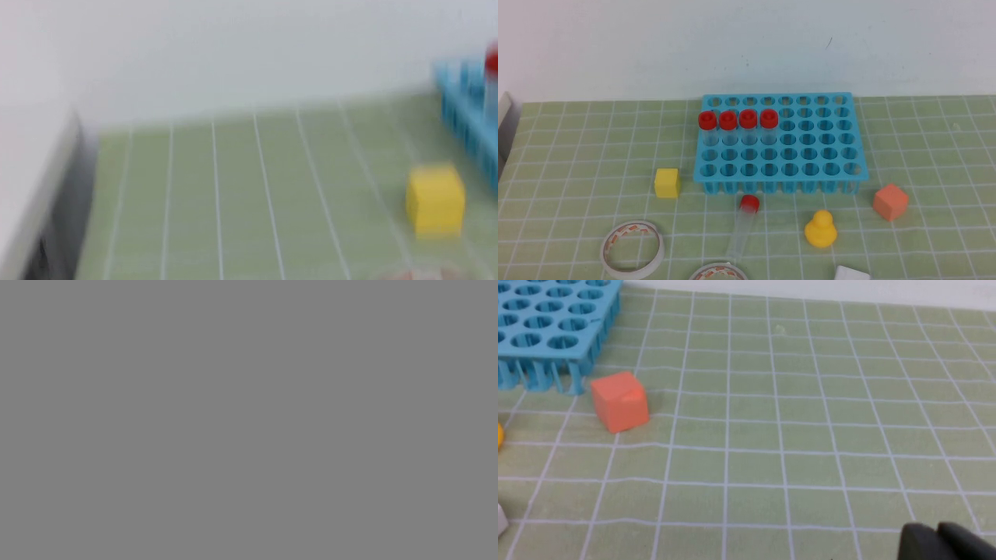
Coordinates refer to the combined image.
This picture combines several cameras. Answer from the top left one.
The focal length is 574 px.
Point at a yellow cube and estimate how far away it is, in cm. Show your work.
Location: (434, 198)
Edge pixels: (405, 204), (465, 198)
Apparent size = √((465 − 405)² + (204 − 198)²) = 60 px
Actual size ≈ 4.8 cm
Depth = focal length × actual size / apparent size = 574 × 4.8 / 60 = 45.9 cm
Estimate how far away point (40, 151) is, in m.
0.608
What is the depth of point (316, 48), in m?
0.662
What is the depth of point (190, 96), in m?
0.698
